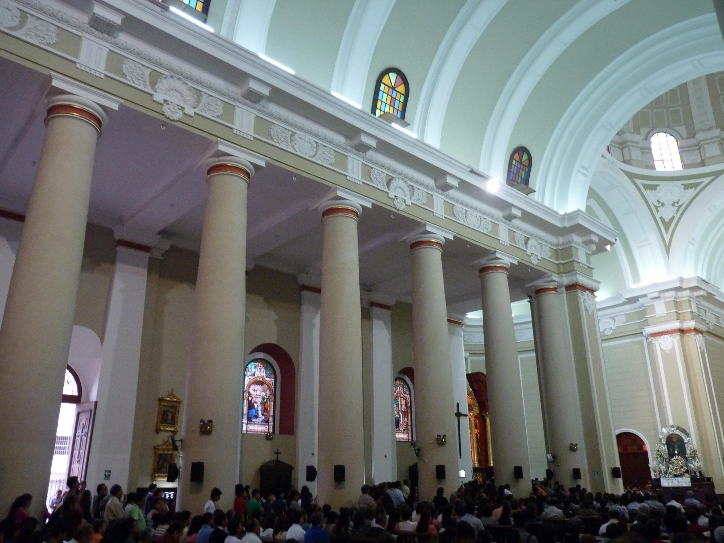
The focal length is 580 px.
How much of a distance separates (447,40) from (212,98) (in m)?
5.67

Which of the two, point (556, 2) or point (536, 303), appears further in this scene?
point (536, 303)

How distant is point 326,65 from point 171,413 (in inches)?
307

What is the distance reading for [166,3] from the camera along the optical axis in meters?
8.86

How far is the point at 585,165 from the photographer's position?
16281mm

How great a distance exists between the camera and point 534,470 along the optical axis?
72.7 feet

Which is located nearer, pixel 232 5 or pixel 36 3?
pixel 36 3

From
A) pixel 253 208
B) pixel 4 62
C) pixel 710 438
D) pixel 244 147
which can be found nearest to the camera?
pixel 4 62

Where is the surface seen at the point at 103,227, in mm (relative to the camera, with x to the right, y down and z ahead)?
(-5450, -925, 12305)

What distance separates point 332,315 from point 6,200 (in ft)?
21.7

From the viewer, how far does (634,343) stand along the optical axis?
864 inches

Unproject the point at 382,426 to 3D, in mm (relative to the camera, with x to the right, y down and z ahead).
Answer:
(552, 4097, 15438)

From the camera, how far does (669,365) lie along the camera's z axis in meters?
20.7

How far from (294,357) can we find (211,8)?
8.18 metres

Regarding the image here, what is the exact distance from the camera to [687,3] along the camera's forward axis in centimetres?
1362

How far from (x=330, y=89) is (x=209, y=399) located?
20.8ft

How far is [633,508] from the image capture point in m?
9.11

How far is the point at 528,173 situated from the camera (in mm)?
15281

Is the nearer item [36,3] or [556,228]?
[36,3]

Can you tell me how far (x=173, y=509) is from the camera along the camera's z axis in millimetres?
10484

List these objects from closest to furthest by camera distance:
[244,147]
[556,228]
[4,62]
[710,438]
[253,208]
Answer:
[4,62] < [244,147] < [253,208] < [556,228] < [710,438]

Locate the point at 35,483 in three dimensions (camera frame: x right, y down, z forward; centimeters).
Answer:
(-354, 230, 632)

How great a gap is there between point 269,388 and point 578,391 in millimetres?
7593
